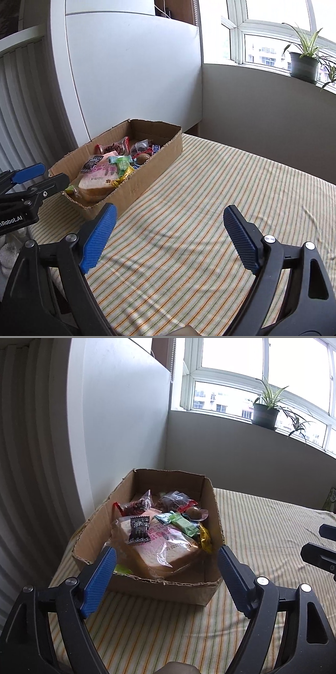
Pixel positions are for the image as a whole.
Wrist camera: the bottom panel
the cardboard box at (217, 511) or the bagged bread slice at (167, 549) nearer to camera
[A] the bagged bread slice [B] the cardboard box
[A]
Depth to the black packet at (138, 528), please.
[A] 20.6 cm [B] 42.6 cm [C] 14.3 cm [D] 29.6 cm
[A]
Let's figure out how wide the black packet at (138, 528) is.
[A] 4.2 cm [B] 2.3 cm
[B]
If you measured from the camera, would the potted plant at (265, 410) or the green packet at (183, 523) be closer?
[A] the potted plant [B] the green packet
[B]
